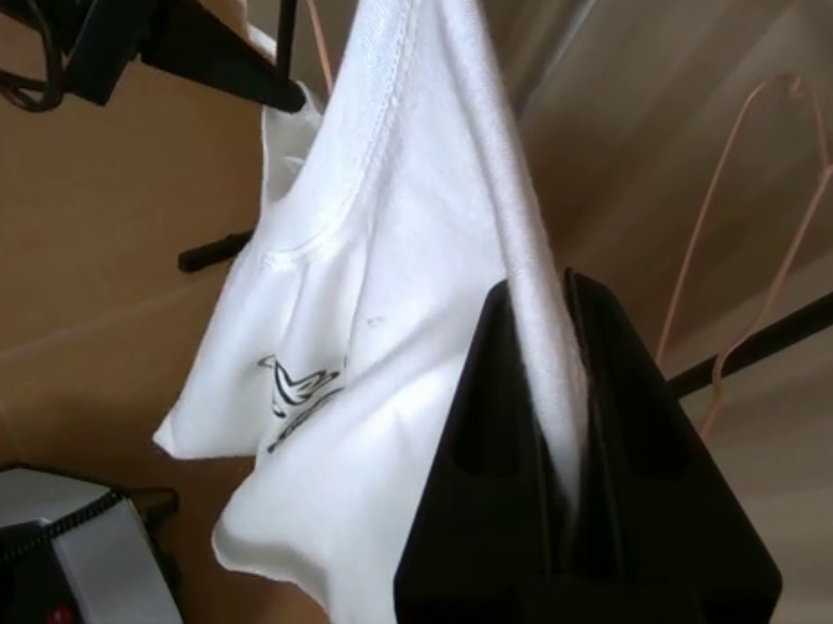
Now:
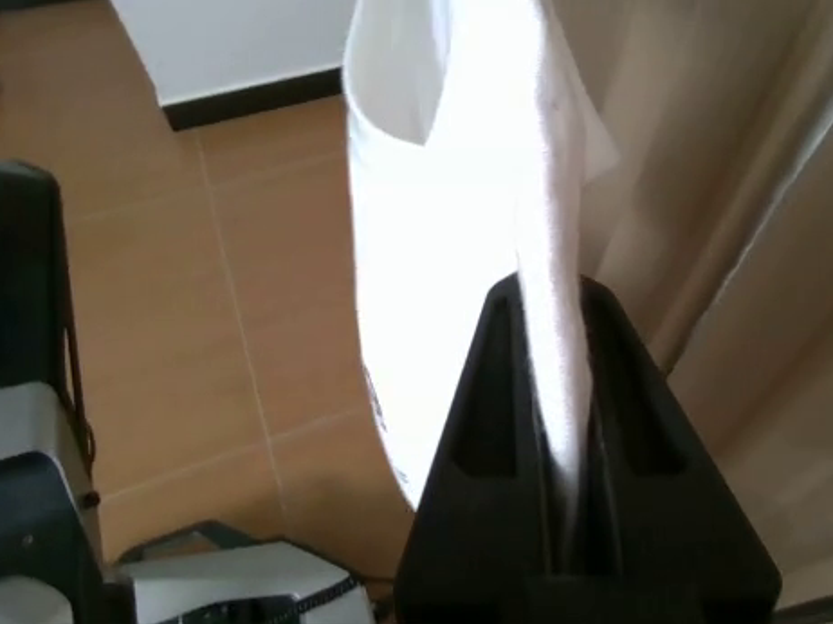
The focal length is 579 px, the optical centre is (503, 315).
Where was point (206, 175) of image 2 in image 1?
out of view
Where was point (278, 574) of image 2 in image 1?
[18, 502]
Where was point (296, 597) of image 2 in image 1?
[45, 523]
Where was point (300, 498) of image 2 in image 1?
[34, 422]
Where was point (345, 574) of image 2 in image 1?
[104, 490]
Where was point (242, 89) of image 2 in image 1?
out of view
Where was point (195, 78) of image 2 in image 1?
out of view
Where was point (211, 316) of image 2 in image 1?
out of view
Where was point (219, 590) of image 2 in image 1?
out of view
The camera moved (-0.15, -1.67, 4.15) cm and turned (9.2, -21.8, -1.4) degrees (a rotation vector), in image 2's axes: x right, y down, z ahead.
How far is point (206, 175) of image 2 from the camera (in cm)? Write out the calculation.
Match in image 1: out of view, so can't triangulate
Depth ≈ 153.2 cm
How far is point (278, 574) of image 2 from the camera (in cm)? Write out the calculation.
Match in image 1: (18, 502)
Lens distortion: too large to triangulate
Depth ≈ 89.0 cm
